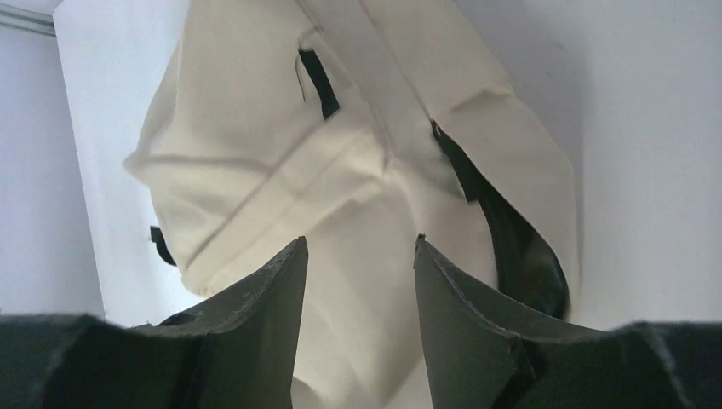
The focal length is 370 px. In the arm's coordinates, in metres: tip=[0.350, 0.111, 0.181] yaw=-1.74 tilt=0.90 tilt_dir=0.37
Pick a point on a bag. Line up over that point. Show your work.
Bag: pixel (322, 93)
Going straight down, the gripper lands at: (439, 214)
Gap right in the image ≈ -0.059 m
Gap up in the image ≈ 0.071 m
Image right, in the arm's axes = (cos(yaw), sin(yaw)) = (cos(-1.74), sin(-1.74)) = (-0.168, -0.986)
Image up, in the arm's axes = (-sin(yaw), cos(yaw)) = (0.986, -0.168)
Move = gap right × image right + gap up × image up = -0.059 × (-0.168, -0.986) + 0.071 × (0.986, -0.168) = (0.080, 0.046) m
Goal = tip + move = (0.350, 0.111) + (0.080, 0.046) = (0.430, 0.157) m
Length of the move = √(0.080² + 0.046²) = 0.092 m
Lined up to begin with (within 0.02 m)? 0.092 ≥ 0.02, so no
